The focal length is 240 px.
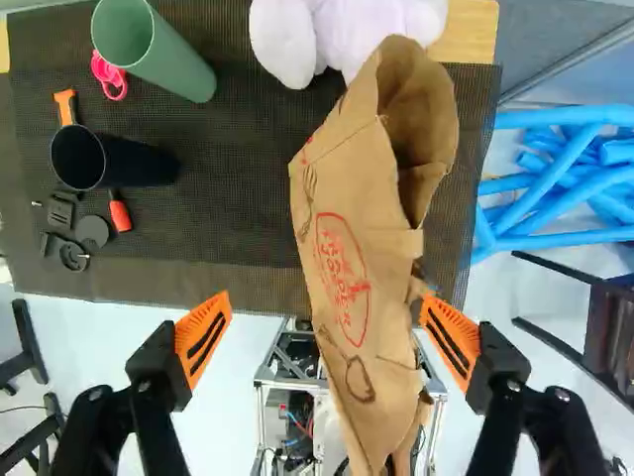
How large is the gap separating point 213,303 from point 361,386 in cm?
19.8

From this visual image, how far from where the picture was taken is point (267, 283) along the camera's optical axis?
1.697ft

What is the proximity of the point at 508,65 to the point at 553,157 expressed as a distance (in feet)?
1.580

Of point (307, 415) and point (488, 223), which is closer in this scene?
point (307, 415)

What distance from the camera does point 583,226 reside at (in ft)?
3.415

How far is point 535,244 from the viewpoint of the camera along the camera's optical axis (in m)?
0.914

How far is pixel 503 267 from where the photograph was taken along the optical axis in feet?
3.650

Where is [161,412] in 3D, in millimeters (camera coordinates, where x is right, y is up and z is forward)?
(-66, -66, 92)

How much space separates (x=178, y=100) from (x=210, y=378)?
1471mm

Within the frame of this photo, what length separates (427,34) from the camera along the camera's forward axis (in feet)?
1.039

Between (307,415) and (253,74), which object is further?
(307,415)

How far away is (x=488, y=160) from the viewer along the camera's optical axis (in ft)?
3.300

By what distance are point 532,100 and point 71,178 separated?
50.16 inches

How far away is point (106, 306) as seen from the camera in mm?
1330

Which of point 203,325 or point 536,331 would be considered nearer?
point 203,325

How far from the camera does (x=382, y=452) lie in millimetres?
203

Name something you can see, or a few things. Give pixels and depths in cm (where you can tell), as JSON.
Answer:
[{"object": "bag", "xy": [347, 258]}, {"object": "pink-white plush toy", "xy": [337, 30], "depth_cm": 31.4}]

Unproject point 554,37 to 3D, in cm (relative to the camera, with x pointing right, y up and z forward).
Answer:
(50.3, 46.5, 49.0)
